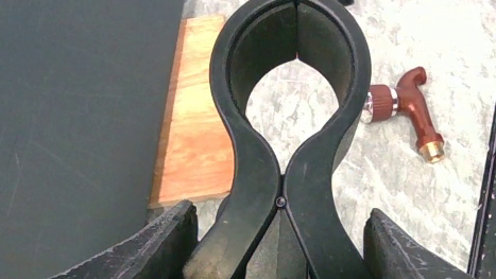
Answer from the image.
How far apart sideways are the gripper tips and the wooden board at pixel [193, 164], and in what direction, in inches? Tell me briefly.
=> 4.1 inches to the left, more or less.
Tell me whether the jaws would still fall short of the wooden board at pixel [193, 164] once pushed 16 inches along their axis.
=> no
